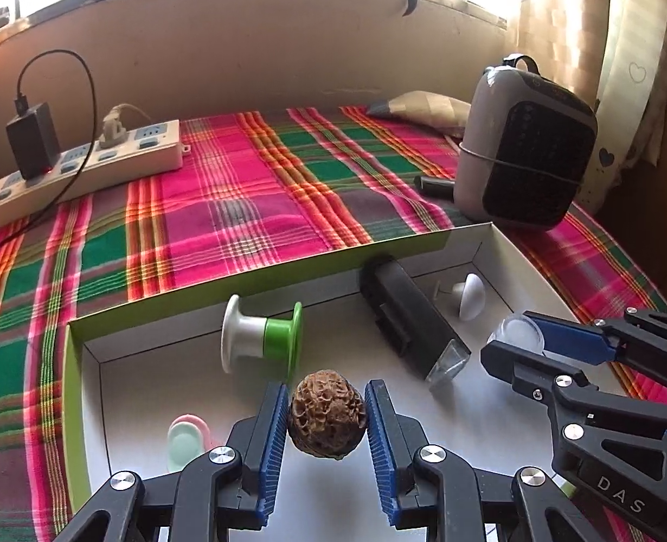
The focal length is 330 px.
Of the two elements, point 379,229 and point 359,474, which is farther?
point 379,229

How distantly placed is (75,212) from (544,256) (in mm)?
403

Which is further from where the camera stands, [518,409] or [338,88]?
[338,88]

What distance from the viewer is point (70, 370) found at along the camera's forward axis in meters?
0.099

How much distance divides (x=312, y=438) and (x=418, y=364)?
0.067 metres

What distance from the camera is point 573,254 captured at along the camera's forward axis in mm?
261

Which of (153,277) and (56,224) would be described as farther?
(56,224)

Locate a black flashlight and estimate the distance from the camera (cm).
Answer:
(409, 325), 14.6 cm

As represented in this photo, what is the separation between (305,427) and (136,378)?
90 millimetres

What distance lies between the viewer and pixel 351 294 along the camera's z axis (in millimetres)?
182

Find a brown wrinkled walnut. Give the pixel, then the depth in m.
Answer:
[328,421], 0.098 m

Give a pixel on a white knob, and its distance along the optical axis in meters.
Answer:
(469, 298), 0.169 meters

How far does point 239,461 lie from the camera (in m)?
0.072

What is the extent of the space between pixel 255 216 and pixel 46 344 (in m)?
0.161

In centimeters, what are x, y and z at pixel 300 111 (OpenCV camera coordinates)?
(-4.1, -21.0, 40.3)

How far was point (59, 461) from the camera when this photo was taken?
9.5 centimetres

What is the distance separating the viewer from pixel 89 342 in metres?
0.121

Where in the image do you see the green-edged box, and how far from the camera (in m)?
[228,292], 0.143 m

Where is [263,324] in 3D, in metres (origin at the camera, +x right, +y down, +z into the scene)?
(-0.029, 0.022, 0.133)

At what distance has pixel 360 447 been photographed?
4.97 inches

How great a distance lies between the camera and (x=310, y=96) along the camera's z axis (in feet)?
1.532

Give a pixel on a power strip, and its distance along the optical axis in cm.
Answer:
(128,159), 24.3 cm
